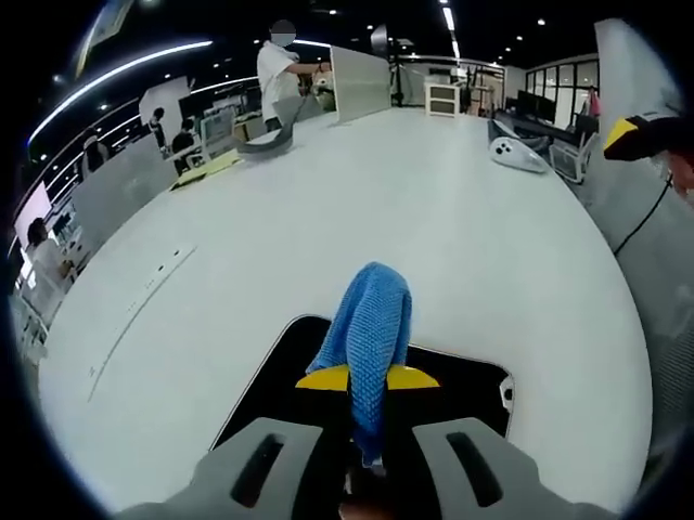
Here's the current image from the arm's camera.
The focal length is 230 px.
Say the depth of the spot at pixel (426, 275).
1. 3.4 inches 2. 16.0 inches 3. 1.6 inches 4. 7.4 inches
4
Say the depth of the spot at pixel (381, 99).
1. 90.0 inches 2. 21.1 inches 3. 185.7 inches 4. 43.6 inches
4
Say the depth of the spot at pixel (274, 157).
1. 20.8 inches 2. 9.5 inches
1
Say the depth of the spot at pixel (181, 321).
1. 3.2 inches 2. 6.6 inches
2
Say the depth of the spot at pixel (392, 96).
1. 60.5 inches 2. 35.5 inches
1
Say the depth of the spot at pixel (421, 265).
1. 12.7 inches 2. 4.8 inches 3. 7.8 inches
3
